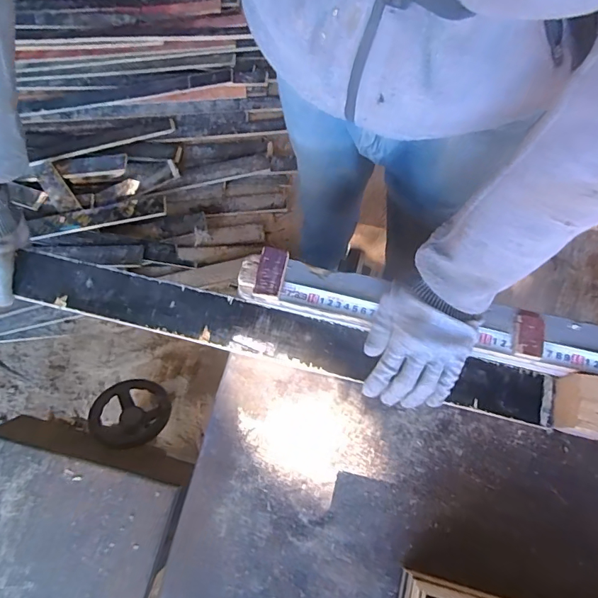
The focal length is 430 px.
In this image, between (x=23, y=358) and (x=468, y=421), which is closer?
(x=468, y=421)

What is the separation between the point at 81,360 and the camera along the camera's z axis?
1.32 meters

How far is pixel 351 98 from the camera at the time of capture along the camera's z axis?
1.476 feet

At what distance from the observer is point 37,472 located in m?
0.52

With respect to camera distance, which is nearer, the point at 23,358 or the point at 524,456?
the point at 524,456

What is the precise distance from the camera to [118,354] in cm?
130.6

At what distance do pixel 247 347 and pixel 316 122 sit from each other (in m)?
0.30

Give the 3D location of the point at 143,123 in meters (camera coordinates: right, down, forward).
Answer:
(-0.556, -0.627, 1.547)

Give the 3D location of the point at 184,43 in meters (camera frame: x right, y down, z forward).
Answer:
(-0.421, -0.940, 1.592)

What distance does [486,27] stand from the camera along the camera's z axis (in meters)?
0.35

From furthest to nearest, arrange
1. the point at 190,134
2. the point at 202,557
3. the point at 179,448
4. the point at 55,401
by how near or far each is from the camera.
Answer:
1. the point at 190,134
2. the point at 55,401
3. the point at 179,448
4. the point at 202,557

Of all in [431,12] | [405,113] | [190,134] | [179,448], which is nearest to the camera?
[431,12]

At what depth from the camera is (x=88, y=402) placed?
126.5cm

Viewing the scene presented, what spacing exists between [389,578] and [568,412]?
26.8cm

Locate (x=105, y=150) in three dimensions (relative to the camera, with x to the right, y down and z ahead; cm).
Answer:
(-65.9, -50.7, 147.6)

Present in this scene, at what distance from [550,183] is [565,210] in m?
0.03

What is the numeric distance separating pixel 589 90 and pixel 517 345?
0.910ft

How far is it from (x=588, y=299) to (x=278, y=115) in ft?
3.83

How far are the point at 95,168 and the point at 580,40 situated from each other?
145.4 centimetres

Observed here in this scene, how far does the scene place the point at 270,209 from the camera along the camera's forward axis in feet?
4.65

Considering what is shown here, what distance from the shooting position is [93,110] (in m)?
1.59

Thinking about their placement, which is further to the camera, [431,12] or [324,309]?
[324,309]

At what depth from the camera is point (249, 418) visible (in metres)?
0.53
